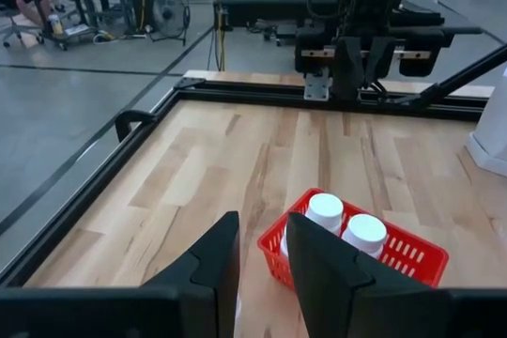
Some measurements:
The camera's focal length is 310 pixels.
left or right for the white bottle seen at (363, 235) right
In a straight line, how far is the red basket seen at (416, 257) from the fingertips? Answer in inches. about 10.7 inches
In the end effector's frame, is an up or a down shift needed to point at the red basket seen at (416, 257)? down
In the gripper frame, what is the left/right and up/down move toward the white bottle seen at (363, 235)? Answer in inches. 4.4 inches to the right, then 3.9 inches down
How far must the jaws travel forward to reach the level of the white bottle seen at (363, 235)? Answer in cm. about 15.5 centimetres
